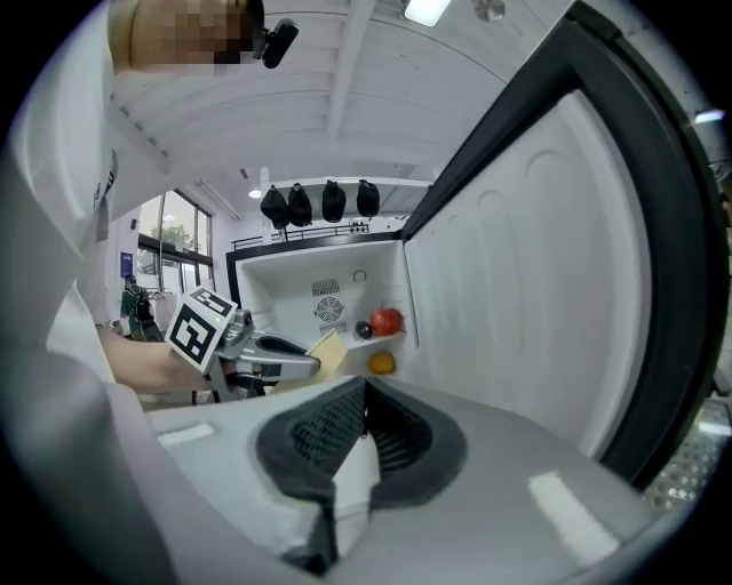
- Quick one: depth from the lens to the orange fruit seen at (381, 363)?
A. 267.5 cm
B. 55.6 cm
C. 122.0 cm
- B
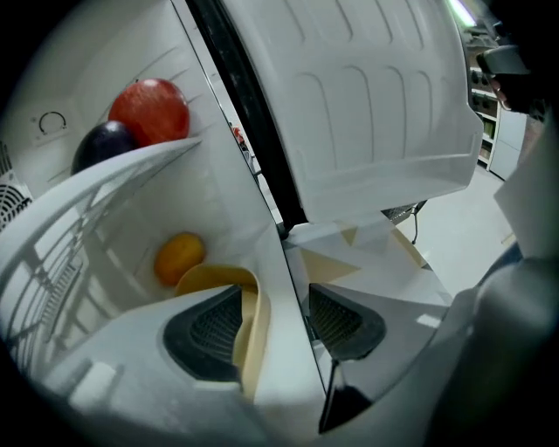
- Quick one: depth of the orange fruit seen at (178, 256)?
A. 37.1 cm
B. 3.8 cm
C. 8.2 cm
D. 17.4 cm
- D
